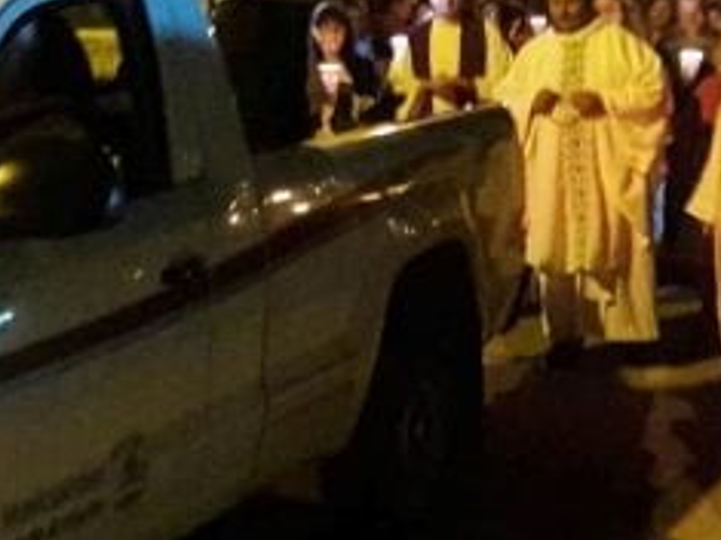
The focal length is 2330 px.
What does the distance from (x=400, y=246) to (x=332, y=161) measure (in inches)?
19.5

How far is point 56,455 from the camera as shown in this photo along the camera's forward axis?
4823 millimetres

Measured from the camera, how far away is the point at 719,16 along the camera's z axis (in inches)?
622

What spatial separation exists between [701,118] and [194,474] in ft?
27.1

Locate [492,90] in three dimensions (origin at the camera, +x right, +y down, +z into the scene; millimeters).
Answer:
(685, -939, 12248)

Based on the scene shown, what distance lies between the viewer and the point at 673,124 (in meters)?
13.1

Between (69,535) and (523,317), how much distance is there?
7581 mm

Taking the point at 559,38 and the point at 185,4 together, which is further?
the point at 559,38

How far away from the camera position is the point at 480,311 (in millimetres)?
7548

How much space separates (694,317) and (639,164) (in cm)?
194

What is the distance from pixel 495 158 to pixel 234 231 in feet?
7.36

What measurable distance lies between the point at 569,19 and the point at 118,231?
20.0 ft

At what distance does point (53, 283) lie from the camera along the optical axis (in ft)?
15.6

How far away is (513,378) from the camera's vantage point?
34.8 feet

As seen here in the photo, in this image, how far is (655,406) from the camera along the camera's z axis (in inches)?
394

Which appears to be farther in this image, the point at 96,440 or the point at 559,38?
the point at 559,38

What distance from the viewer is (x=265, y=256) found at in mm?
5824

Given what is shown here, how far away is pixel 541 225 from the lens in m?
10.8

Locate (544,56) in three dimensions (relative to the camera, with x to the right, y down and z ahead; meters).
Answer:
(0.86, -1.00, 11.00)

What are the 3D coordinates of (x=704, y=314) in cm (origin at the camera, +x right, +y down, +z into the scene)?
(180, 23, 1259)
